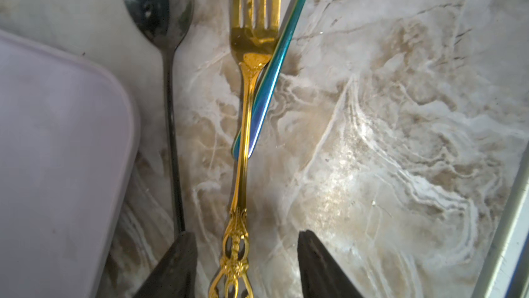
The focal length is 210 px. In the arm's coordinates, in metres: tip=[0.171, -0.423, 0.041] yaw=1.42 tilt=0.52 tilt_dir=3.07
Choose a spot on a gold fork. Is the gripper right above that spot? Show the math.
Gold fork: at (254, 39)
Where the gripper would land: (252, 217)
Offset right in the image ≈ 0.002 m
Offset up in the image ≈ 0.091 m
Image right, in the arm's axes = (cos(yaw), sin(yaw)) = (cos(1.42), sin(1.42)) = (0.150, 0.989)
Image up, in the arm's axes = (-sin(yaw), cos(yaw)) = (-0.989, 0.150)
Move = offset right × image right + offset up × image up = 0.002 × (0.150, 0.989) + 0.091 × (-0.989, 0.150) = (-0.090, 0.016) m
Target = tip + move = (0.171, -0.423) + (-0.090, 0.016) = (0.081, -0.407) m
Length of the move = √((-0.090)² + 0.016²) = 0.091 m
Lined up (within 0.02 m)? 0.091 ≥ 0.02, so no
